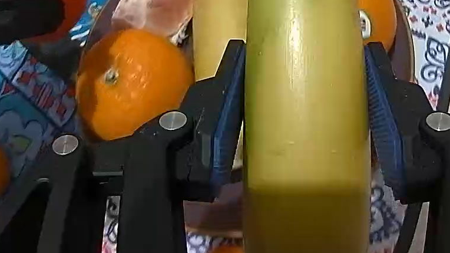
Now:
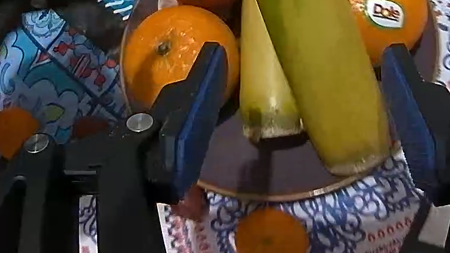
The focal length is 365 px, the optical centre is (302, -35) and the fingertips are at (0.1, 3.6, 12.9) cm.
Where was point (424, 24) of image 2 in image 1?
[395, 33]
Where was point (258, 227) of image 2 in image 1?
out of view
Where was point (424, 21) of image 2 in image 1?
[395, 29]
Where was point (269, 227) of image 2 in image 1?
out of view
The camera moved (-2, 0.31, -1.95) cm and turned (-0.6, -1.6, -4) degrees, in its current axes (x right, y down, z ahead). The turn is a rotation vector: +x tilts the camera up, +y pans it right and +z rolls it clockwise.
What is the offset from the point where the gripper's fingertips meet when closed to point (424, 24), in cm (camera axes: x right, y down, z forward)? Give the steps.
Same point in image 1: (395, 33)
Lens distortion: too large to triangulate
Depth ≈ 18.7 cm
Right of the camera ≈ 6.6 cm
Down from the camera ≈ 3.2 cm
From the fingertips = (right, down, depth) - fingertips = (6.6, 3.2, 18.7) - (0.1, 3.6, 12.9) = (6.5, -0.4, 5.8) cm
Would closing now pinch that exact spot? no
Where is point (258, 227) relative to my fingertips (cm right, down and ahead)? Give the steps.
Same point in image 1: out of view, so can't triangulate
Depth ≈ 13.2 cm
Right of the camera ≈ -2.0 cm
Down from the camera ≈ 11.8 cm
From the fingertips = (right, down, depth) - fingertips = (-2.0, 11.8, 13.2) - (0.1, 3.6, 12.9) = (-2.1, 8.2, 0.3) cm
Would closing now pinch that exact spot? no
